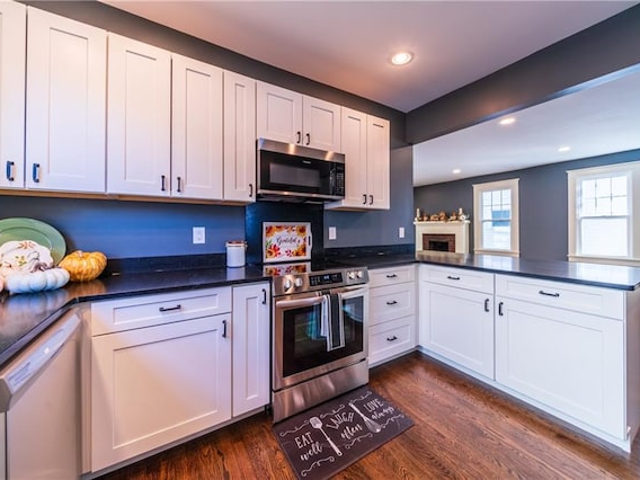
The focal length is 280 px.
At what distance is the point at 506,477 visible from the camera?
4.47 ft

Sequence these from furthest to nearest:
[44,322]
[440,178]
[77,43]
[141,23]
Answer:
[440,178]
[141,23]
[77,43]
[44,322]

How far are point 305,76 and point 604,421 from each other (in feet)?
10.4

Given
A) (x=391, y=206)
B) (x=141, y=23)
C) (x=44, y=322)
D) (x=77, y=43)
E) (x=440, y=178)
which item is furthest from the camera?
(x=440, y=178)

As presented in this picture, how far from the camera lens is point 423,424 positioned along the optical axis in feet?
5.74

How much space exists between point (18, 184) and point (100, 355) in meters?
0.93

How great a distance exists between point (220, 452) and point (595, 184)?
282 inches

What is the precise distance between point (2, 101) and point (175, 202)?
2.89 ft

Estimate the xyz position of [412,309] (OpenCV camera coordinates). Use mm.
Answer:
(884, 655, 2606)

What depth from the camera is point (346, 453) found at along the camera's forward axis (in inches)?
59.8

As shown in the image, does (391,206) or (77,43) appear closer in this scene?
(77,43)

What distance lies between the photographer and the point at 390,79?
2.45m

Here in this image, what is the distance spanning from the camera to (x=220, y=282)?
1611 millimetres

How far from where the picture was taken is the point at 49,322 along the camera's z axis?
103cm

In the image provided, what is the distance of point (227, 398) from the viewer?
167 centimetres

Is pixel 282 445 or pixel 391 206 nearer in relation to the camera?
pixel 282 445

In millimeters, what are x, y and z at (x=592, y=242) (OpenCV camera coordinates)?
(5245, 53, 5187)

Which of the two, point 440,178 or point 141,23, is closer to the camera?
point 141,23

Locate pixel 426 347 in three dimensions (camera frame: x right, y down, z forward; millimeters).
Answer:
(1014, 1019, 2608)

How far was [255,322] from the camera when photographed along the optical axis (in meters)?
1.75

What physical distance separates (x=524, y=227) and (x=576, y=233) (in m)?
0.89

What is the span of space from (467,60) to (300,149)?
4.83 ft

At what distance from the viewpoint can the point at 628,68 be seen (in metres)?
1.60
